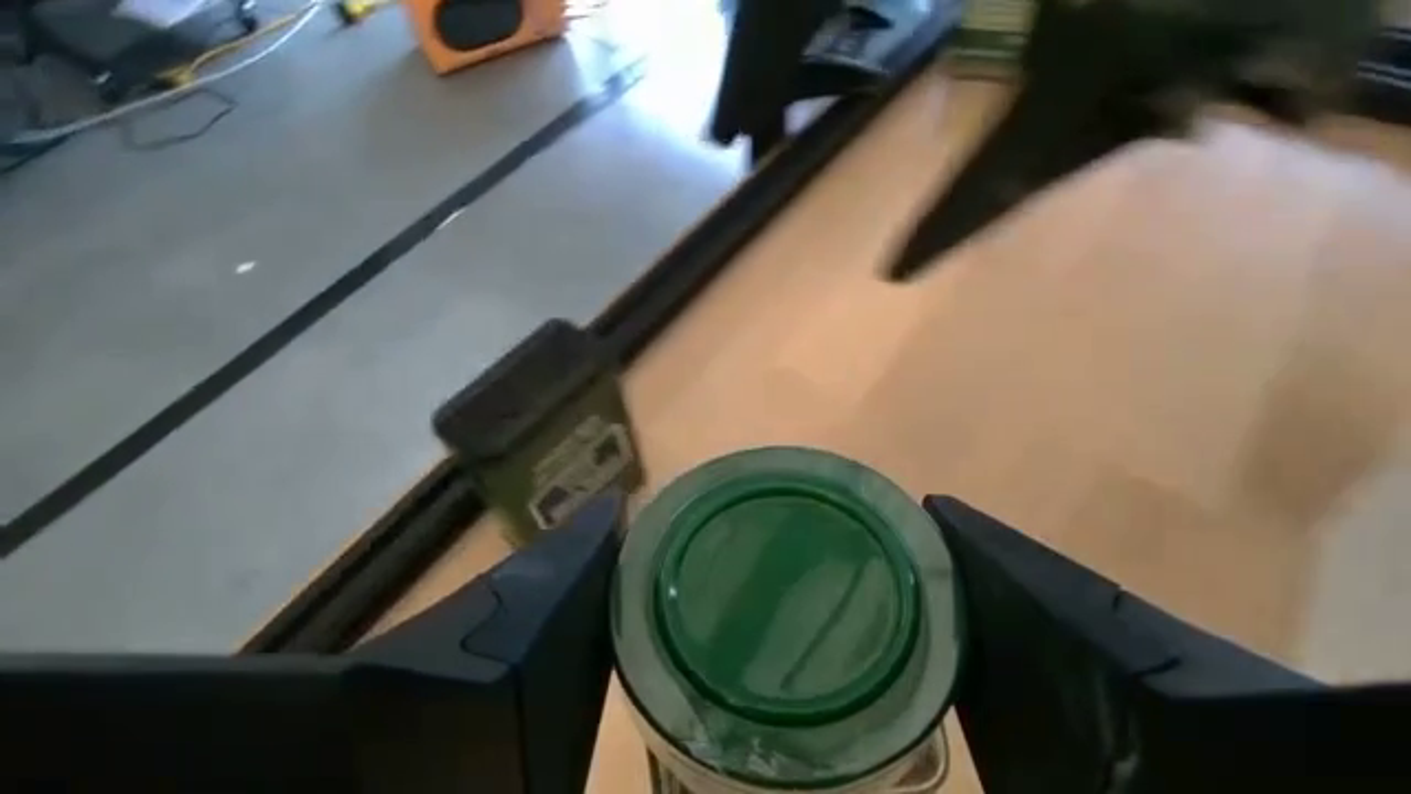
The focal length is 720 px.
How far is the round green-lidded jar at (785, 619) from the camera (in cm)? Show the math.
Physical size: about 4.2 cm
Endpoints: (614, 622), (960, 617)
Size in pixels = sqrt((960 - 614)^2 + (622 - 617)^2) = 346 px
Depth = focal length * physical size / size in pixels = 720 * 4.2 / 346 = 8.7 cm
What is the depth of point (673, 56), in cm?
221.3
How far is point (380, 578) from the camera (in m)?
0.267
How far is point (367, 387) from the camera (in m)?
1.438
